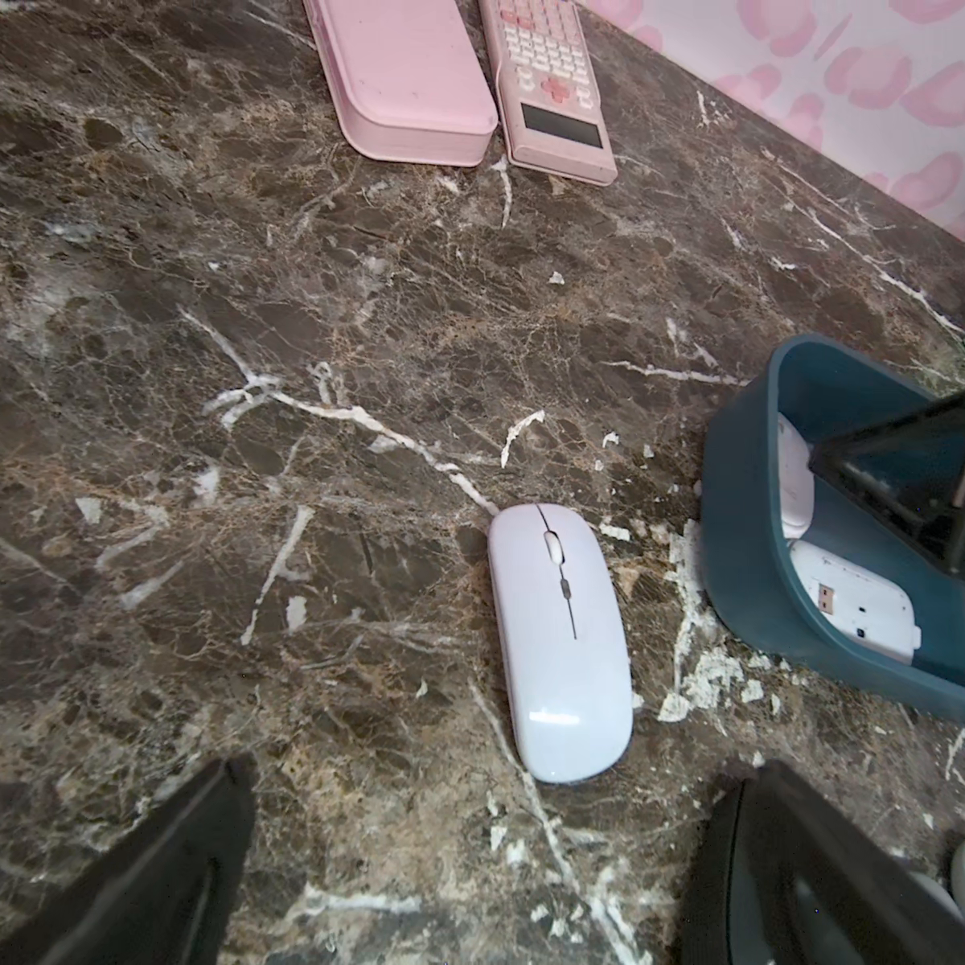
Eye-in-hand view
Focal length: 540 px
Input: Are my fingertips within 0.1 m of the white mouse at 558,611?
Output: no
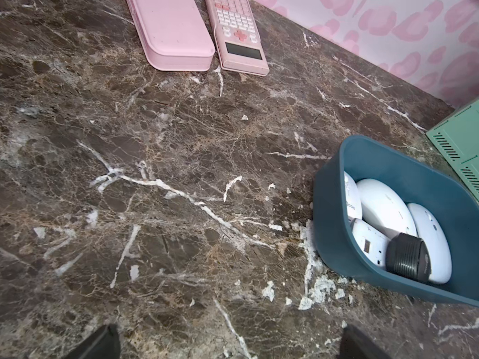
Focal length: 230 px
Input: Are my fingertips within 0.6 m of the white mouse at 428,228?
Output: yes
